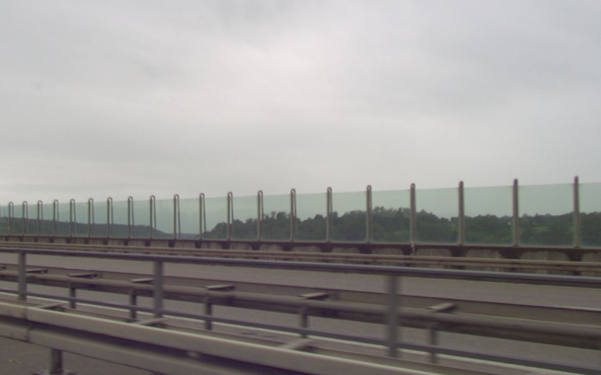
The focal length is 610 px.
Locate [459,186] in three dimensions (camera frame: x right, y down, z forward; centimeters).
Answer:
(619, -1, 2538)

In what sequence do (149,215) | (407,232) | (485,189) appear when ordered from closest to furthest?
(485,189) < (407,232) < (149,215)

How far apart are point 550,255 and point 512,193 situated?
256cm

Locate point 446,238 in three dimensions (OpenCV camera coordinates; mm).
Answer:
(5779, 2028, 25572)

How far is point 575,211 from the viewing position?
23144 mm

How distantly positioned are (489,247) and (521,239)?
1.16 metres

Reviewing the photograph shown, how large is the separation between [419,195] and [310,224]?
5.37 meters

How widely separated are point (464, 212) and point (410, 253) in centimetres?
271

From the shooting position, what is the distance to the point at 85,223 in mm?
38558

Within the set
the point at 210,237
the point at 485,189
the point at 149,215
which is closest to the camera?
the point at 485,189

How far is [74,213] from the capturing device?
3962 cm

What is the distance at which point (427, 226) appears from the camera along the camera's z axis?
26062 millimetres

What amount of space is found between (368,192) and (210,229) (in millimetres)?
9289

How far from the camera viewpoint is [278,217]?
99.0 feet

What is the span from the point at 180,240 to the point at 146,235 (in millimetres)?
2870

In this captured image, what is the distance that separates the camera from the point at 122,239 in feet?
119

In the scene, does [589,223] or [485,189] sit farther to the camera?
[485,189]

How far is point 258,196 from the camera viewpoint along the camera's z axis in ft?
101

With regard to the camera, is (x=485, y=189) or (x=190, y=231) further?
(x=190, y=231)

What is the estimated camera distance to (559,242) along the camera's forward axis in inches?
924

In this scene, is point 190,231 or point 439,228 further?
point 190,231

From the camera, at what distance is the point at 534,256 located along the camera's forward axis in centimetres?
2364

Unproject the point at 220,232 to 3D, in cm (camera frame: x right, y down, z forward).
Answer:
(-427, 232, 3190)
